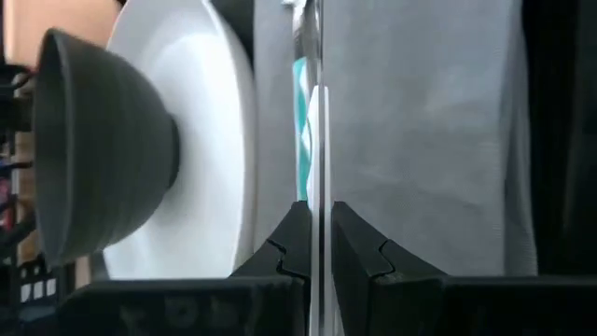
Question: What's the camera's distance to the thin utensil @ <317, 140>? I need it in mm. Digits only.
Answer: 122

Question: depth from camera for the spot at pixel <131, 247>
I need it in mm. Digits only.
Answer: 283

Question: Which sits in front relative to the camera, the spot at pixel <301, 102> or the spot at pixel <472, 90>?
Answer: spot at pixel <472, 90>

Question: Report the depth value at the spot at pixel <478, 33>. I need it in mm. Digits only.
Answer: 89

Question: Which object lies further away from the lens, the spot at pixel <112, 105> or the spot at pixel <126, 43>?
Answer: spot at pixel <126, 43>

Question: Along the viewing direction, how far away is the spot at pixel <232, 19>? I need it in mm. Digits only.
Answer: 169

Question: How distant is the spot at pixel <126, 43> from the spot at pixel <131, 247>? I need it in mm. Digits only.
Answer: 184

